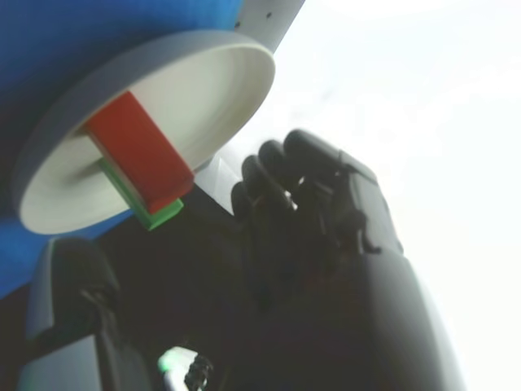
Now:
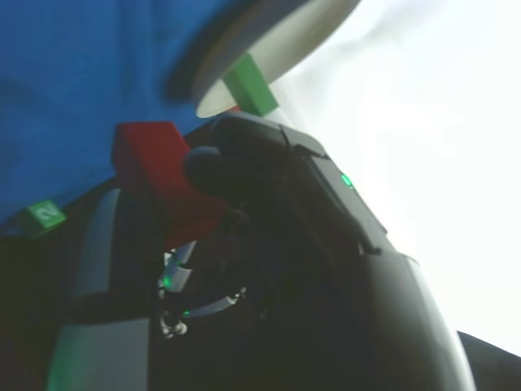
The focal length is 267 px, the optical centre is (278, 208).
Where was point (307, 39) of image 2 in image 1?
[223, 125]
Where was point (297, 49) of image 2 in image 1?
[215, 136]
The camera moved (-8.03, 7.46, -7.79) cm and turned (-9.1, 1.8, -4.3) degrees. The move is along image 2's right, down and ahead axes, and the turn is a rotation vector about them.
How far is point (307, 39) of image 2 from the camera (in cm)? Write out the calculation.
In image 1: (223, 125)
Lens distortion: small
Without the rotation = (223, 125) rotated by (9.1, -1.8, 4.3) degrees = (219, 70)
Parallax in x = 219 - 307 = -88 px
Pixels from centre = 219 - 278 = -59 px
Depth = (focal length * move right - pixels from centre * move ahead) / parallax = (267 * (-8.03) - (-59) * (-7.79)) / (-88) = (-2144.01 - 459.61) / (-88) = -2603.62 / (-88) = 29.6 cm
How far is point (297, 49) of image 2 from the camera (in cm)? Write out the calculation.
In image 1: (215, 136)
Lens distortion: small
Without the rotation = (215, 136) rotated by (9.1, -1.8, 4.3) degrees = (210, 82)
Parallax in x = 210 - 297 = -87 px
Pixels from centre = 210 - 278 = -68 px
Depth = (focal length * move right - pixels from centre * move ahead) / parallax = (267 * (-8.03) - (-68) * (-7.79)) / (-87) = (-2144.01 - 529.72) / (-87) = -2673.73 / (-87) = 30.7 cm
